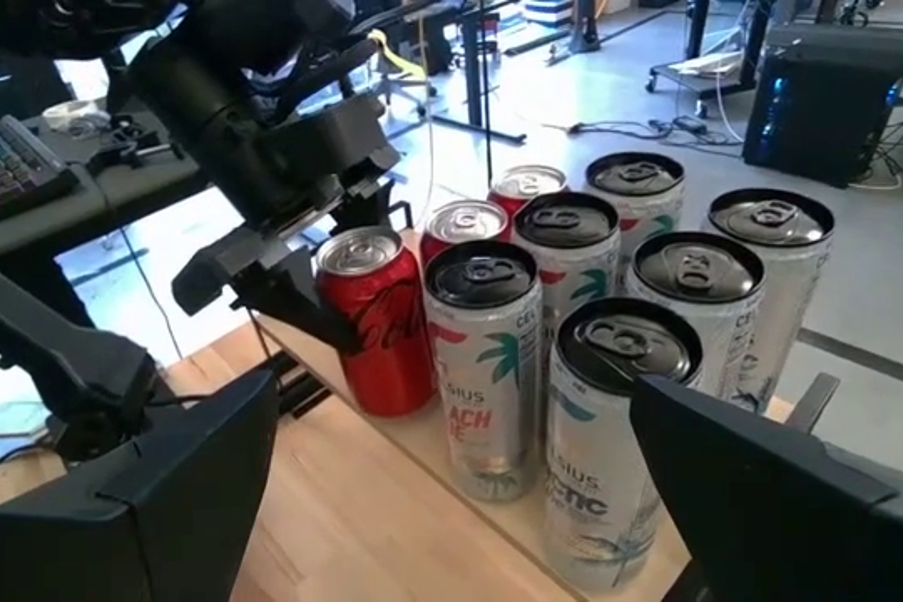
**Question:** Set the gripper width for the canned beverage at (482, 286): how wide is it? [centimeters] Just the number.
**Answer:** 5.0

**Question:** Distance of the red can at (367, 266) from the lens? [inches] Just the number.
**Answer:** 12.9

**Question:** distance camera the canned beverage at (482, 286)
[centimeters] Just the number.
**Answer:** 25.4

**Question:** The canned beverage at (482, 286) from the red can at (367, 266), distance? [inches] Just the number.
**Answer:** 3.8

